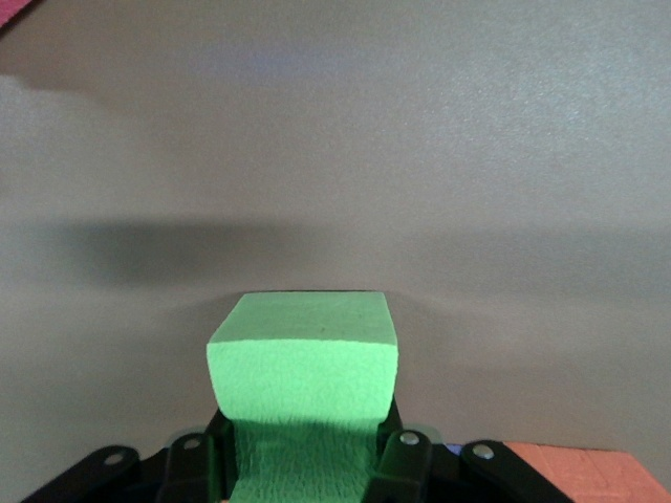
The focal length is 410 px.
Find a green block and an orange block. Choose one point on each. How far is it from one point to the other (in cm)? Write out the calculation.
Green block: at (301, 362), depth ~ 12.0 cm
Orange block: at (590, 476), depth ~ 18.1 cm
Offset across the image ~ 14.2 cm
Depth offset = 18.1 - 12.0 = 6.1 cm
Straight-line distance = sqrt(offset across the image**2 + depth offset**2) = sqrt(14.2**2 + 6.1**2) = 15.5 cm
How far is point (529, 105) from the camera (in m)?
0.169
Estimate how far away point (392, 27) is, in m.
0.165
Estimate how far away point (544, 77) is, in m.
0.166
